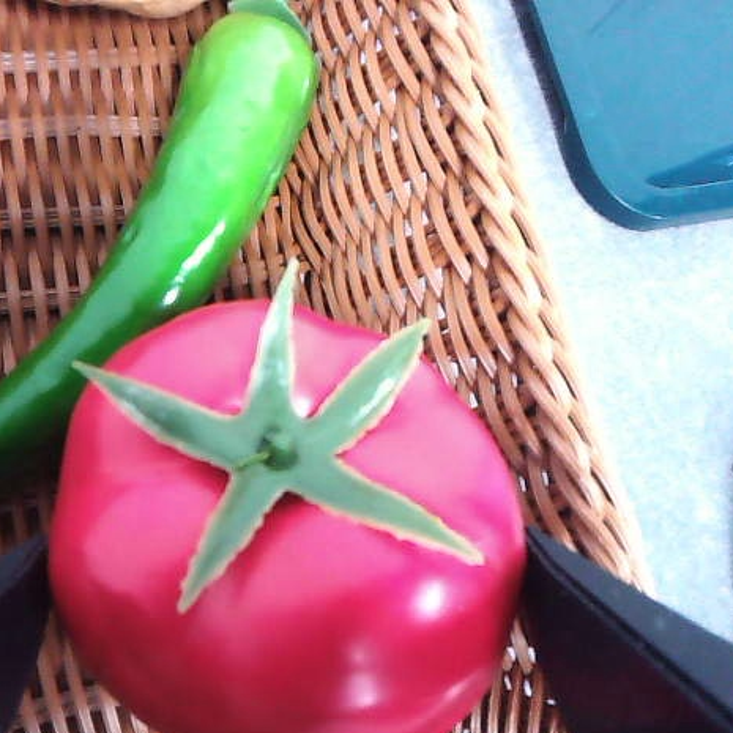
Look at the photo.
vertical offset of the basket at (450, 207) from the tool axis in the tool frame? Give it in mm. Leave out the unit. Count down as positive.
-52
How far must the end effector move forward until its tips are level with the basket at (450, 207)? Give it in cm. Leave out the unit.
5.2
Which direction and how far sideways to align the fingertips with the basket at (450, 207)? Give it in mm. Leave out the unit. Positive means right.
34
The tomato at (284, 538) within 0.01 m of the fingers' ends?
no
